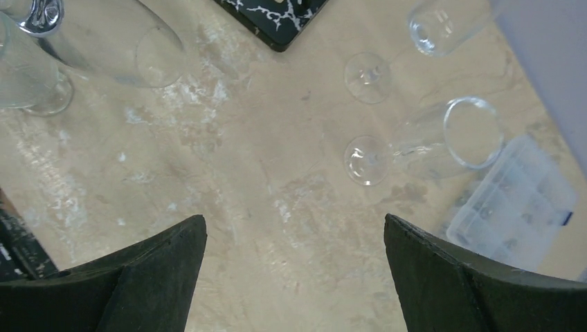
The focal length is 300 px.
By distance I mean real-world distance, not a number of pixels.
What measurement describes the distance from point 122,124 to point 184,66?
0.10 metres

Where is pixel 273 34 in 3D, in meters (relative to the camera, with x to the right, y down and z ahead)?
(-0.031, -0.166, 0.369)

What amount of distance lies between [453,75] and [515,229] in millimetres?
246

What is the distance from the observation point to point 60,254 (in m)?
0.30

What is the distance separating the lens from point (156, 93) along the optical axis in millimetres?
344

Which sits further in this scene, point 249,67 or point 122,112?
point 249,67

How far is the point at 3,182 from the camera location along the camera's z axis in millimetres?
298

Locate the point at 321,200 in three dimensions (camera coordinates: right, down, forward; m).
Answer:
(0.029, 0.039, 0.384)

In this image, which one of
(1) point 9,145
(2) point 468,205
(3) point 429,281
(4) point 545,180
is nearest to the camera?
(3) point 429,281

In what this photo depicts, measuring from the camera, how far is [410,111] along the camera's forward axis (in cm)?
43.4

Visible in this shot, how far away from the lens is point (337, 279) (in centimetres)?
37.9

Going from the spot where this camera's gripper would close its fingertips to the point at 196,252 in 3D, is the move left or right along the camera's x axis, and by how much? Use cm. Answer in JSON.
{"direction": "left", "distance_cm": 4.2}

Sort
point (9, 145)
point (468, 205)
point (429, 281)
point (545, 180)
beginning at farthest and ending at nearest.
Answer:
1. point (545, 180)
2. point (468, 205)
3. point (9, 145)
4. point (429, 281)

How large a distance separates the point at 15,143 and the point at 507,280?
415 mm

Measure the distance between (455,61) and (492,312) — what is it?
0.49 meters

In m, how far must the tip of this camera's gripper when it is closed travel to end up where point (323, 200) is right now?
0.24

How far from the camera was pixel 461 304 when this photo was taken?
78 mm

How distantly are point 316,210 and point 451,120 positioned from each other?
197 millimetres

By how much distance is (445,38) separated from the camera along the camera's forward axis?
11.91 inches

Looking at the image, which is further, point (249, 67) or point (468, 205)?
point (468, 205)

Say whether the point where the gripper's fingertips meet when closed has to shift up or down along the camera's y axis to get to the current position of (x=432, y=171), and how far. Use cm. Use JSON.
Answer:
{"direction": "up", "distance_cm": 2.4}

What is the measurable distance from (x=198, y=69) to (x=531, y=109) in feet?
1.74

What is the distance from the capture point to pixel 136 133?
334mm

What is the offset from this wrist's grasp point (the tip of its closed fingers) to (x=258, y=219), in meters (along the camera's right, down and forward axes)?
(-0.047, 0.033, 0.212)

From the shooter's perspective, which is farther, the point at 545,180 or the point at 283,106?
the point at 545,180

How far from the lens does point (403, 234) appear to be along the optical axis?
119 mm

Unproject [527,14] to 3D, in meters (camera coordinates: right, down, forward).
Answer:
(0.353, -0.242, 0.460)
